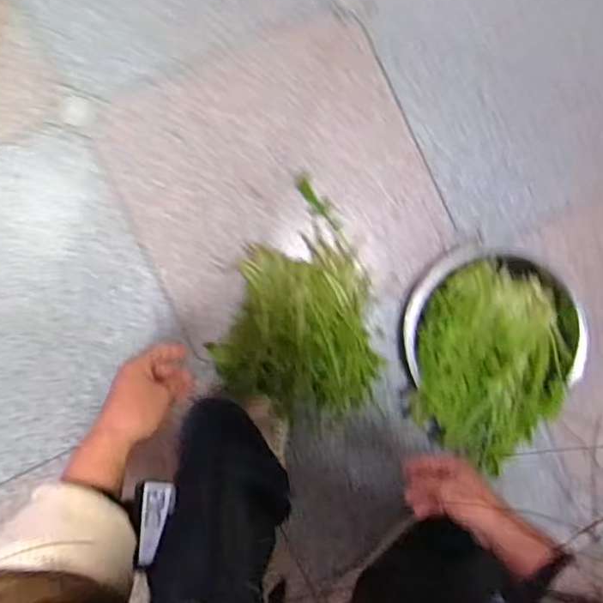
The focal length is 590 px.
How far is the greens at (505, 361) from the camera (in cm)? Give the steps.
Endpoints: (555, 273), (418, 418)
Real span ≈ 38.2 cm
Span in pixels = √((555 - 418)² + (418 - 273)²) = 199 px
Depth = focal length · real span / span in pixels = 590 · 38.2 / 199 = 113.3 cm
